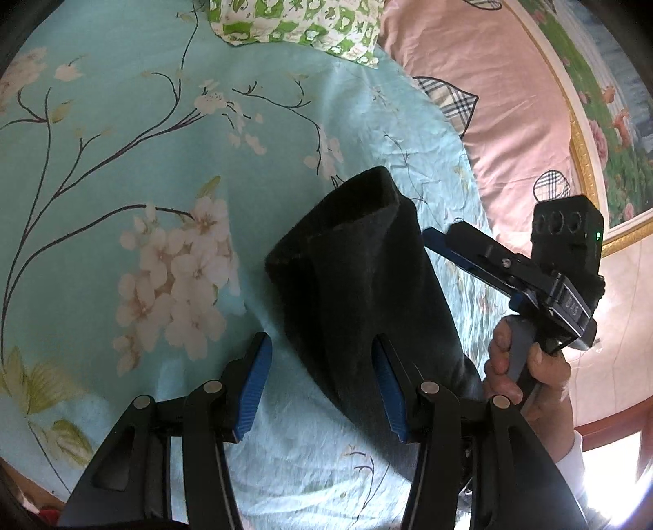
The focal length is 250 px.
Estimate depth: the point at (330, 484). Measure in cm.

Roughly 11.7 cm.

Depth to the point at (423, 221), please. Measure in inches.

Roughly 11.9 in.

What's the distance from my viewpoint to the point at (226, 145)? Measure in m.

Roughly 0.129 m.

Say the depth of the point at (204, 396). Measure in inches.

Roughly 2.8 in.

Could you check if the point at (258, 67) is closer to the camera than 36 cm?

Yes.

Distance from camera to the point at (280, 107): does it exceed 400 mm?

No.

